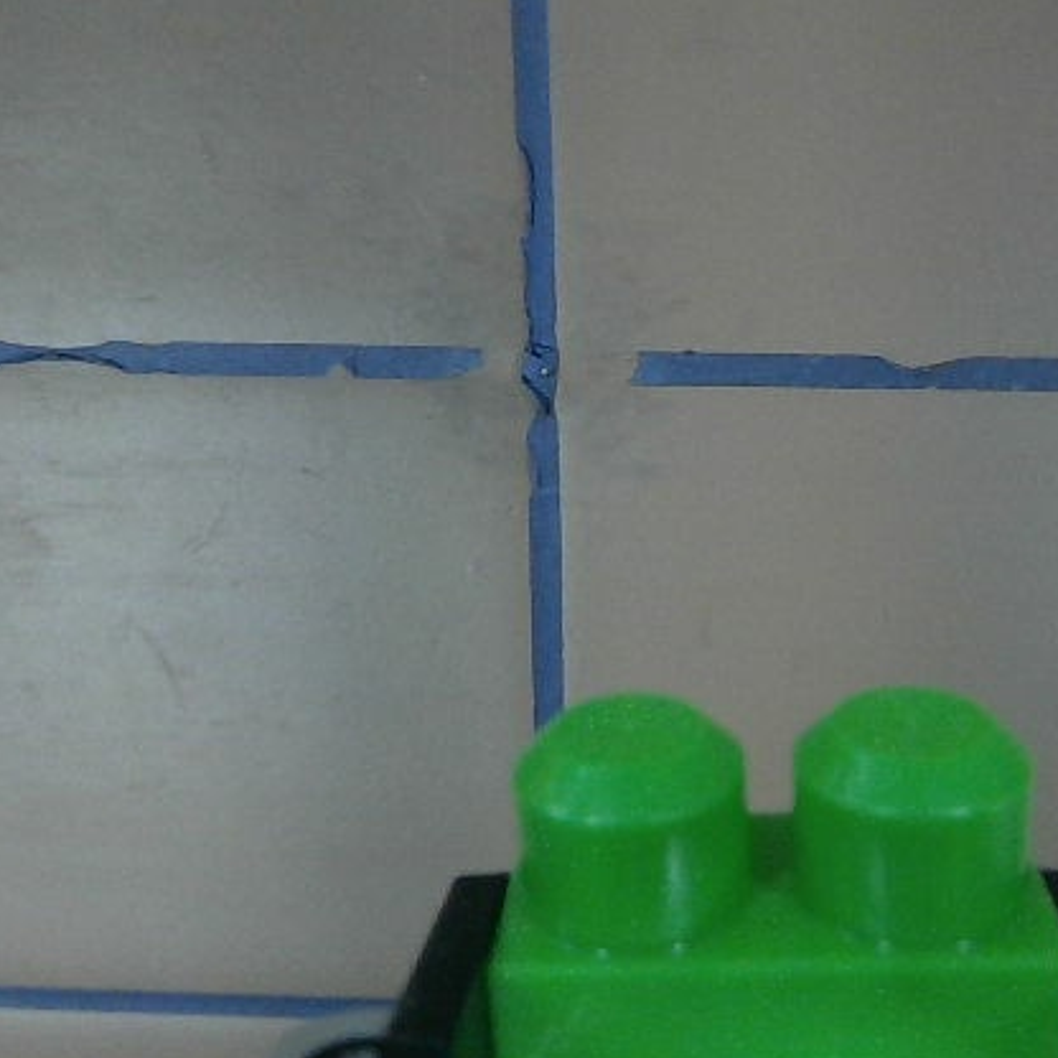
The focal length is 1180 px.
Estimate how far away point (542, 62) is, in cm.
32.7
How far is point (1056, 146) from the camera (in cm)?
33.1
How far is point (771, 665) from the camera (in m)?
0.382
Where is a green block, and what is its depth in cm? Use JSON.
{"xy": [774, 934], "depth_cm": 12.5}
